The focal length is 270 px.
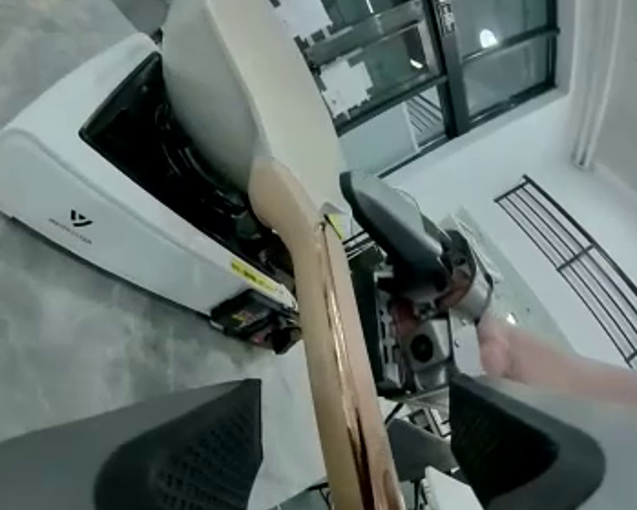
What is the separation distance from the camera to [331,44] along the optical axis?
2.206 m

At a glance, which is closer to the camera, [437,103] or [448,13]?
[448,13]

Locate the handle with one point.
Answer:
(333, 353)

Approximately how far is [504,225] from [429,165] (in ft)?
5.087

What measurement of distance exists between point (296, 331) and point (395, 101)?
3085mm

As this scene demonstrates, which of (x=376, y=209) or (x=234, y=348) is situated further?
(x=234, y=348)

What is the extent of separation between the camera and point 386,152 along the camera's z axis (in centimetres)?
334.5

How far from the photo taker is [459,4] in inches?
81.13

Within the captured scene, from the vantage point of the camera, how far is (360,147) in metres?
3.207

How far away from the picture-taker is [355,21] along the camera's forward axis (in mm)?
2070

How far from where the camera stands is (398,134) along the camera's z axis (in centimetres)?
318.9

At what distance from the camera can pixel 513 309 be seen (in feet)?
12.490

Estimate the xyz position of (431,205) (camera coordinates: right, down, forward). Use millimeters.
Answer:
(1662, -737, 3807)

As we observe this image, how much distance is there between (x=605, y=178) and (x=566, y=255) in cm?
185.5

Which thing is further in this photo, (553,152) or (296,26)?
(553,152)

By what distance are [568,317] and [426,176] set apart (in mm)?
2609

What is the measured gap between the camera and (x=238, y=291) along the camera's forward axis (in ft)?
0.765

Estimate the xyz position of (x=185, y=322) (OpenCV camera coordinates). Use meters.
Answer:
(-0.122, 0.061, 0.242)
